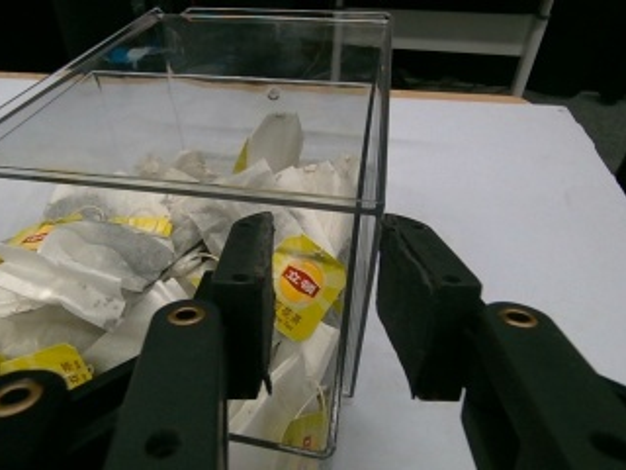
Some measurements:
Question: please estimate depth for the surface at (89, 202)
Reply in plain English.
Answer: Roughly 0.173 m from the viewpoint.

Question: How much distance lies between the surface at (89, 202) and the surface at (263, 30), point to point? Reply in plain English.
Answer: roughly 0.157 m

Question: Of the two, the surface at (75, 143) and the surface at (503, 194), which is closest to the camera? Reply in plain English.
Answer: The nearer one is the surface at (75, 143).

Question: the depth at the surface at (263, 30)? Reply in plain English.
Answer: Looks like 0.262 m.

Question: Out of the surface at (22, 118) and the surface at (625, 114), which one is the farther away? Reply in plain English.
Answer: The surface at (625, 114) is more distant.

